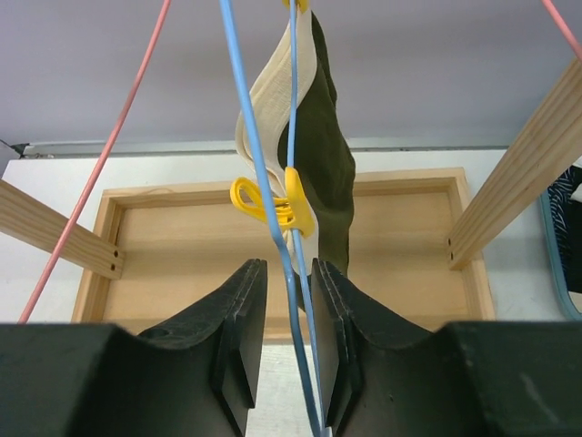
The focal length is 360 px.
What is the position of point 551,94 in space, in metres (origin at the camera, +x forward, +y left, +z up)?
(0.249, -0.184, 0.086)

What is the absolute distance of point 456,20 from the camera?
423mm

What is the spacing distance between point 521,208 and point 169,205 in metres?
0.50

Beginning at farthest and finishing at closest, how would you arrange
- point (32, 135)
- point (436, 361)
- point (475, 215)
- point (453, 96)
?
point (32, 135)
point (453, 96)
point (475, 215)
point (436, 361)

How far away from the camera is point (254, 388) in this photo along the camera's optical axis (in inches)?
4.67

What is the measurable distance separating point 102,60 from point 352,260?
0.47 m

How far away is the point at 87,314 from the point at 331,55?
50.2 centimetres

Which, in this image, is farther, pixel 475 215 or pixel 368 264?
pixel 368 264

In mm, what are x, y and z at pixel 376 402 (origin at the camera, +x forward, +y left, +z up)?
(52, -13, -27)

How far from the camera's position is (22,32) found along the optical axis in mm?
475

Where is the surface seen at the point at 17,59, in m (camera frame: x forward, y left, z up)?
(0.519, 0.398, 0.231)

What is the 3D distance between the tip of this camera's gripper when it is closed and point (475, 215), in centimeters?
33.1

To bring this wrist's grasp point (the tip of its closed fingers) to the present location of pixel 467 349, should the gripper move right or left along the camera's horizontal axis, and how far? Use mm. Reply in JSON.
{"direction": "right", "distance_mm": 19}

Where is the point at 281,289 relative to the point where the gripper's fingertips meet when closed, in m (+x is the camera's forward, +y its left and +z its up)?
(0.377, 0.008, -0.086)

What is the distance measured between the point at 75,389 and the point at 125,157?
2.369 feet

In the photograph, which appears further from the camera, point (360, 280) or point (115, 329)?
point (360, 280)

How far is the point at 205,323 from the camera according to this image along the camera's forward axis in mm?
80

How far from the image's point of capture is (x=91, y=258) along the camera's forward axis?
503 millimetres

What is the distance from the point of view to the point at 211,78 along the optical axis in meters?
0.54

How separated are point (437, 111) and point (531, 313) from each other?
32.7 cm

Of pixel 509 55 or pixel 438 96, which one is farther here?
pixel 438 96

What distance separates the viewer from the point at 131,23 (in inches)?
17.82

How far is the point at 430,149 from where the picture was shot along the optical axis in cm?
61.0

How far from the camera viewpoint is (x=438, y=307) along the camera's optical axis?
1.599 ft

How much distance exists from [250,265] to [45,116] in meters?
0.70

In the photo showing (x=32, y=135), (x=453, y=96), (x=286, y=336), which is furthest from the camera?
(x=32, y=135)

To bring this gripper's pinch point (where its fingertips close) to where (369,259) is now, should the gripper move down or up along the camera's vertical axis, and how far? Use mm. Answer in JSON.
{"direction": "down", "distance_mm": 44}
